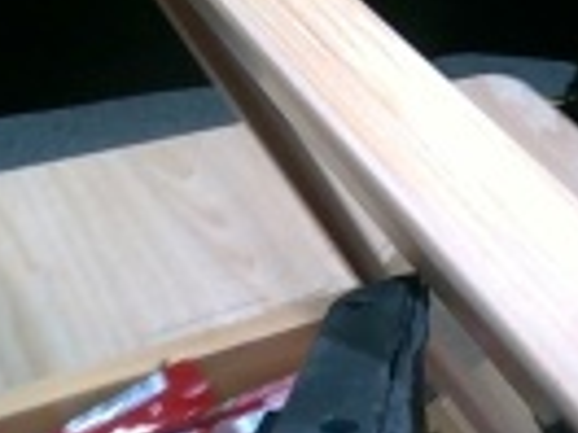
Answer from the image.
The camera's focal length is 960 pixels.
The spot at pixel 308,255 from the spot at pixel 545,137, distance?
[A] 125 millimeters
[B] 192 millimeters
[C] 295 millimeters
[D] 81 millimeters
B
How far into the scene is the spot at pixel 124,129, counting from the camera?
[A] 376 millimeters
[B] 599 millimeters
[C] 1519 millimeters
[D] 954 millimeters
C
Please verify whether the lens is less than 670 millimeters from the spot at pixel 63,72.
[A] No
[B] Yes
A
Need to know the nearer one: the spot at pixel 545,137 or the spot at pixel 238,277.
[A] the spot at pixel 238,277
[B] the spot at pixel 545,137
A
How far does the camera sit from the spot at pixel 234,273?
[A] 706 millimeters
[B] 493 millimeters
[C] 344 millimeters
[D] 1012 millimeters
B
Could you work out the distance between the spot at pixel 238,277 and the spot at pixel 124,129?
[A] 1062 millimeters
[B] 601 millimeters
A
